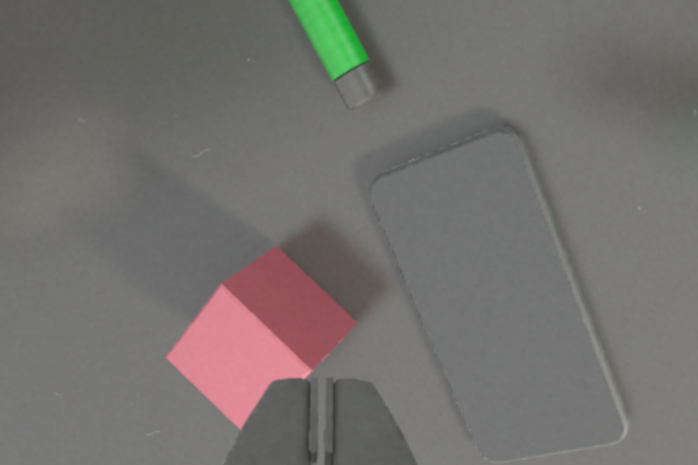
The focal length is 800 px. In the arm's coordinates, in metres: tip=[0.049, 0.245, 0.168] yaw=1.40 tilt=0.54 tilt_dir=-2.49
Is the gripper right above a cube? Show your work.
Cube: pixel (259, 333)
Going straight down, the gripper lands at: (562, 120)
Gap right in the image ≈ -0.111 m
Gap up in the image ≈ -0.094 m
Image right, in the arm's axes = (cos(yaw), sin(yaw)) = (cos(1.40), sin(1.40)) = (0.170, 0.985)
Image up, in the arm's axes = (-sin(yaw), cos(yaw)) = (-0.985, 0.170)
Move = gap right · image right + gap up · image up = -0.111 · (0.170, 0.985) + (-0.094) · (-0.985, 0.170) = (0.074, -0.125) m
Target = tip + move = (0.049, 0.245) + (0.074, -0.125) = (0.123, 0.120) m
Distance to move = √(0.074² + (-0.125)²) = 0.145 m
Lined up (within 0.02 m)? 0.145 ≥ 0.02, so no
